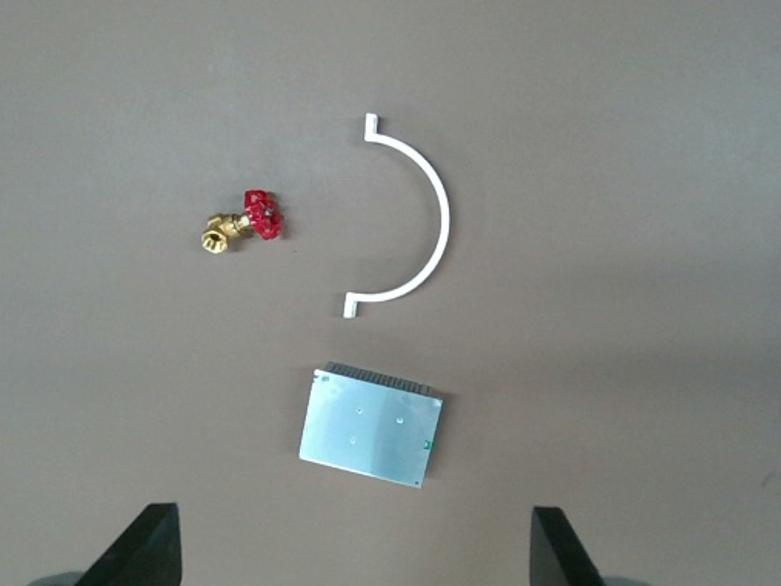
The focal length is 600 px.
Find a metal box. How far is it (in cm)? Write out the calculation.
Pixel: (372, 422)
Edge pixels: (308, 408), (433, 439)
Size in the image = sqrt((433 - 308)**2 + (439 - 408)**2) = 129 px
Real size ~ 13.0 cm
Depth = focal length * real size / size in the image = 600 * 13.0 / 129 = 60.5 cm
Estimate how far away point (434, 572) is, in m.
0.658
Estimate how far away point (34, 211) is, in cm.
62.8
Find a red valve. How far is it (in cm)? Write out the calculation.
Pixel: (259, 206)
Edge pixels: (252, 191), (275, 237)
Size in the image = sqrt((275 - 252)**2 + (237 - 191)**2) = 51 px
Real size ~ 4.8 cm
Depth = focal length * real size / size in the image = 600 * 4.8 / 51 = 56.5 cm
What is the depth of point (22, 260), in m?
0.639
